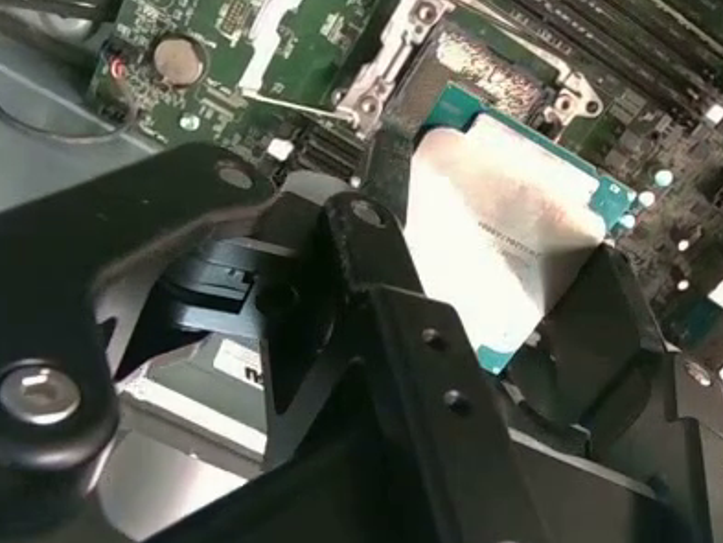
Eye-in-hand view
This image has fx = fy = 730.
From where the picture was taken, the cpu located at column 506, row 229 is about 143 millimeters away.
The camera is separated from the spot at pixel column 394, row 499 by 72 millimeters.
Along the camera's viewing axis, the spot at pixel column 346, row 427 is 81 millimeters out.
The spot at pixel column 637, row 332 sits 123 millimeters from the camera.
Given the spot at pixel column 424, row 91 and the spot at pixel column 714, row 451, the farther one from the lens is the spot at pixel column 424, row 91.
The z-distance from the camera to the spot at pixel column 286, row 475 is 73 millimeters.
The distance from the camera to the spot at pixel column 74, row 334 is 72 millimeters.
